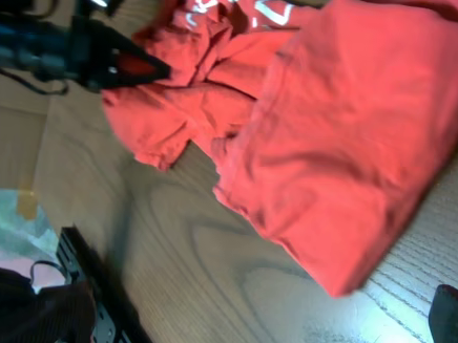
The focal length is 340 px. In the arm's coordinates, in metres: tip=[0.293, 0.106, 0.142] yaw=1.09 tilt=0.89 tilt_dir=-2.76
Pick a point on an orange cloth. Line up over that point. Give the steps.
Orange cloth: pixel (325, 108)
Spot straight below the gripper: (436, 264)
Error right in the picture ≈ -0.063 m
Error up in the picture ≈ 0.106 m
Picture right, in the arm's axes = (cos(yaw), sin(yaw)) = (cos(1.09), sin(1.09)) = (0.462, 0.887)
Picture up, in the arm's axes = (-sin(yaw), cos(yaw)) = (-0.887, 0.462)
Move = error right × picture right + error up × picture up = -0.063 × (0.462, 0.887) + 0.106 × (-0.887, 0.462) = (-0.123, -0.007) m
Goal = tip + move = (0.293, 0.106) + (-0.123, -0.007) = (0.170, 0.099) m
Distance to move = √((-0.123)² + (-0.007)²) = 0.123 m
Already lined up (within 0.02 m)? 0.123 ≥ 0.02, so no
